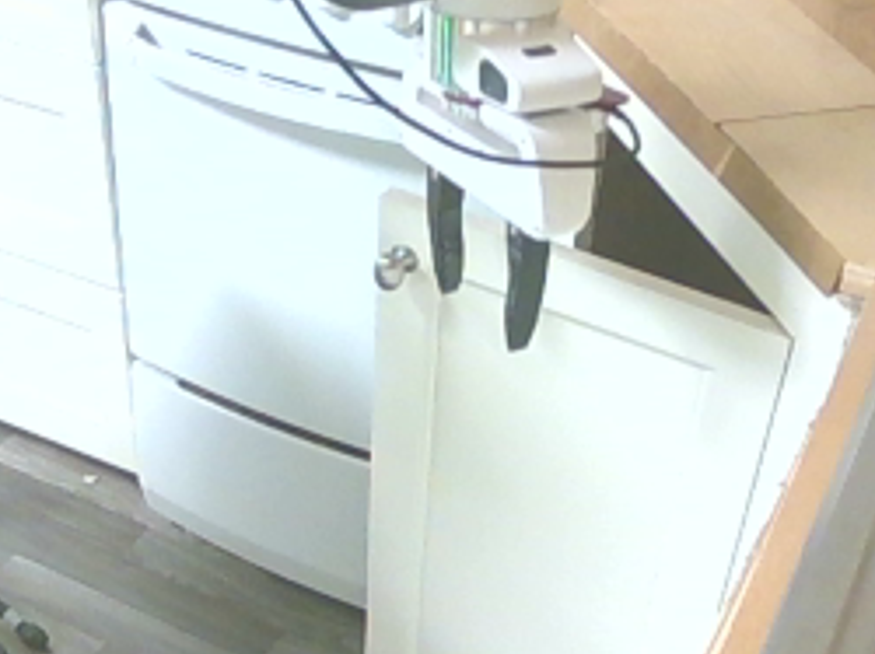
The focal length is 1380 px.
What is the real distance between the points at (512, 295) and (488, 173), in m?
0.084
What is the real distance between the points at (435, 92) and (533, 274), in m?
0.145
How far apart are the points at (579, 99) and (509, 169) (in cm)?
6.7
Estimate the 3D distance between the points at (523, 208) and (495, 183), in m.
0.035
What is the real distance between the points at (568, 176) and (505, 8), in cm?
10.9
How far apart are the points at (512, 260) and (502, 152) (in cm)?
7.5
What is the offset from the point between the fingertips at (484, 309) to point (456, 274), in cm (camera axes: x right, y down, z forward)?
-1.9, -2.7, 2.6
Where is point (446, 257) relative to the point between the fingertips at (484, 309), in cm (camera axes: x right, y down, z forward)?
-2.7, -3.9, 1.5
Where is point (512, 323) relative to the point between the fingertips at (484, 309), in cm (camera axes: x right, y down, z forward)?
1.6, 1.1, -4.8
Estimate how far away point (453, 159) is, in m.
0.937
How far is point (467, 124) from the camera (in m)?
0.915
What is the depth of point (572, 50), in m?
0.850
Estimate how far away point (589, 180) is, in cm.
85.0
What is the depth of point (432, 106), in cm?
95.4
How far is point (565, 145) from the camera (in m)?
0.834
